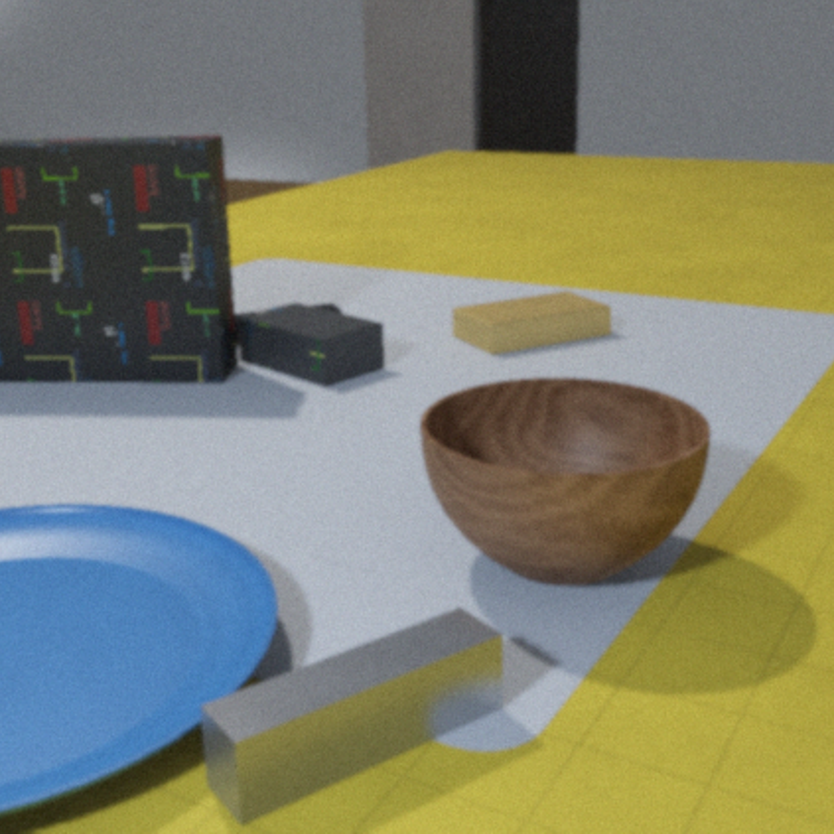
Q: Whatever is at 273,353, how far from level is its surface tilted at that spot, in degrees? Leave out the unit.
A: 90
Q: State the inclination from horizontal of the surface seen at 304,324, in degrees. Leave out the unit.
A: 2
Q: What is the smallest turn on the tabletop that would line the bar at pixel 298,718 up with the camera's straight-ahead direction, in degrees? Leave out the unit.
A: 54
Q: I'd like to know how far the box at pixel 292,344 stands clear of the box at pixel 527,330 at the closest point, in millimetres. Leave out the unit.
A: 56
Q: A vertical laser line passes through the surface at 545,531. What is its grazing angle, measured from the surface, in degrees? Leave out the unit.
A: 18
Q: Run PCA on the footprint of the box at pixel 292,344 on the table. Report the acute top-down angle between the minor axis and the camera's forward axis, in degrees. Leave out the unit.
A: 44
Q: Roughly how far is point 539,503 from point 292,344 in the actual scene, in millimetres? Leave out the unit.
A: 253
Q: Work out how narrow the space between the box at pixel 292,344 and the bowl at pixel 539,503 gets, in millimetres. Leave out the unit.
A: 155
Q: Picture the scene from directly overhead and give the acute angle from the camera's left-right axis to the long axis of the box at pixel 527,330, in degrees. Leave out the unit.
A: 27
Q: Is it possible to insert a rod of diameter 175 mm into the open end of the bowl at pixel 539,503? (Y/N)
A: N
